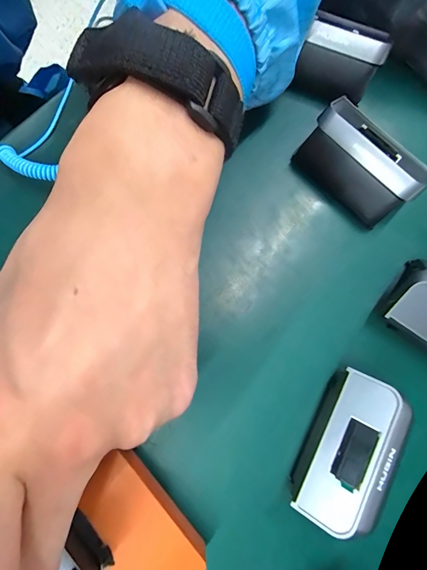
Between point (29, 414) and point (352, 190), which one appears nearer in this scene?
point (29, 414)

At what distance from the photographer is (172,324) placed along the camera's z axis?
0.368 feet

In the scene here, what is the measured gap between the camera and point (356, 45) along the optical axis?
18.5cm

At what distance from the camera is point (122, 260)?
100 mm

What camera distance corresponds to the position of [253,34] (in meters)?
0.132

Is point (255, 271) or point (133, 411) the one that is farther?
point (255, 271)

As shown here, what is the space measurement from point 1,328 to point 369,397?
6.45 inches

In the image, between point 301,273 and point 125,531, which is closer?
point 125,531

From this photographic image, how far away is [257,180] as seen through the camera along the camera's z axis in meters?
0.201

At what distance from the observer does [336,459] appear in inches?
6.01

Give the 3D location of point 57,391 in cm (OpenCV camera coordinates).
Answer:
(-4.8, 3.2, 9.2)

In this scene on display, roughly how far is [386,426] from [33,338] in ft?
0.526

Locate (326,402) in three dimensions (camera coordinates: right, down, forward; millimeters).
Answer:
(62, 65, 167)

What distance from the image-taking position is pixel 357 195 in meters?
0.186

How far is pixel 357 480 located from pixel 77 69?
0.210 m

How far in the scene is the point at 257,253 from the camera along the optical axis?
0.616ft

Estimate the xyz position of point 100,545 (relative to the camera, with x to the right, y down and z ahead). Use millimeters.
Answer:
(-53, 121, 141)

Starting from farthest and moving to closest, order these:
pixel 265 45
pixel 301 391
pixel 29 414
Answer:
1. pixel 301 391
2. pixel 265 45
3. pixel 29 414

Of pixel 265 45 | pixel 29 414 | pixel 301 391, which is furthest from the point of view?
pixel 301 391

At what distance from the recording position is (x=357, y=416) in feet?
0.509

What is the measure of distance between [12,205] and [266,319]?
17.2cm

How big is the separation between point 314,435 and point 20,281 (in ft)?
0.519

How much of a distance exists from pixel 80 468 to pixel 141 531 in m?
0.076
